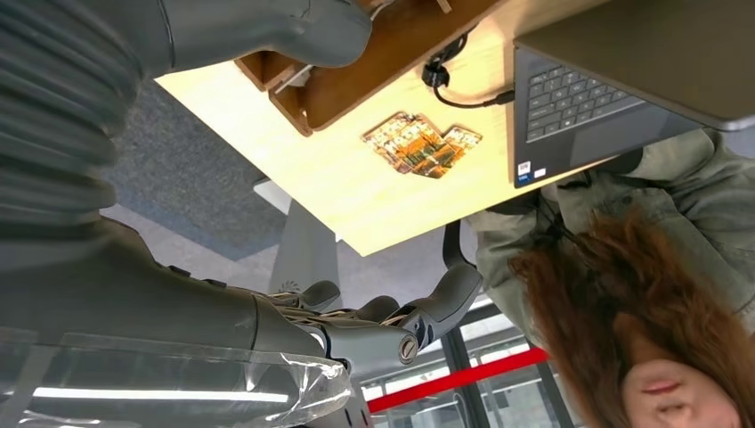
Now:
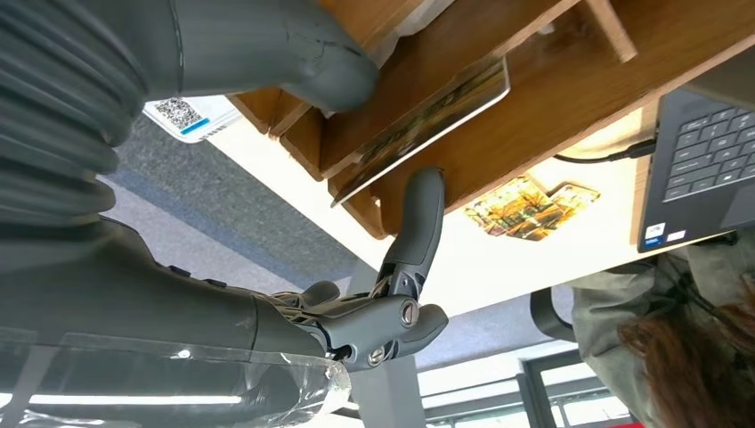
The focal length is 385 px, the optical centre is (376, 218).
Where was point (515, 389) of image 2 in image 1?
[439, 346]
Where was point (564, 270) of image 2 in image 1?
[463, 206]
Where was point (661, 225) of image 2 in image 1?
[528, 163]
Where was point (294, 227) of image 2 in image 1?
[219, 196]
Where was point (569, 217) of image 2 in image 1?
[460, 156]
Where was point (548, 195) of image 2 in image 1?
[442, 136]
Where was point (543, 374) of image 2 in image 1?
[462, 329]
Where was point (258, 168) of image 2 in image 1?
[198, 107]
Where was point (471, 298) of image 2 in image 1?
[388, 234]
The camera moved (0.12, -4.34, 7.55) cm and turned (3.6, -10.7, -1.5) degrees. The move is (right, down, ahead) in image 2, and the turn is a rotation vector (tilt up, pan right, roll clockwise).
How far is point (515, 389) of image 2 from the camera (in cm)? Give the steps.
Same point in image 1: (439, 346)
Lens distortion: small
With the camera's turn undone = (439, 346) rotated by (-3.6, 10.7, 1.5) degrees = (515, 383)
Parallax in y = 383 − 389 = -6 px, too small to triangulate
Estimated depth ≈ 353.9 cm
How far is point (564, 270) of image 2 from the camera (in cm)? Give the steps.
Same point in image 1: (463, 206)
Lens distortion: small
With the camera's turn undone = (463, 206) rotated by (-3.6, 10.7, 1.5) degrees = (543, 234)
Parallax in y = 234 − 270 = -36 px
Pixels from centre = 234 − 218 = 16 px
Depth = (focal length × move down − pixels from centre × move ahead) / parallax = (385 × (-4.34) − 16 × 7.55) / (-36) = (-1670.9 − 120.8) / (-36) = -1791.7 / (-36) = 49.8 cm
